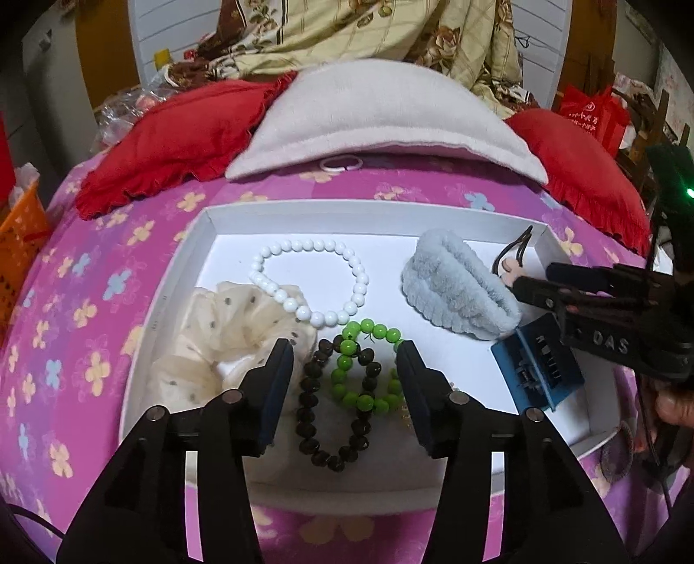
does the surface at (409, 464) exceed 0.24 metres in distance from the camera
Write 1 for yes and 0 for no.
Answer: 0
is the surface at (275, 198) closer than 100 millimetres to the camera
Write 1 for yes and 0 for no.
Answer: 0
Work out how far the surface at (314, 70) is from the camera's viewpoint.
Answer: 31.9 centimetres
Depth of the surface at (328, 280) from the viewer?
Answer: 20.4 centimetres
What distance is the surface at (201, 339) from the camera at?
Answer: 14.0 centimetres
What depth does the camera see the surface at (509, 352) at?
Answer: 15.6 centimetres
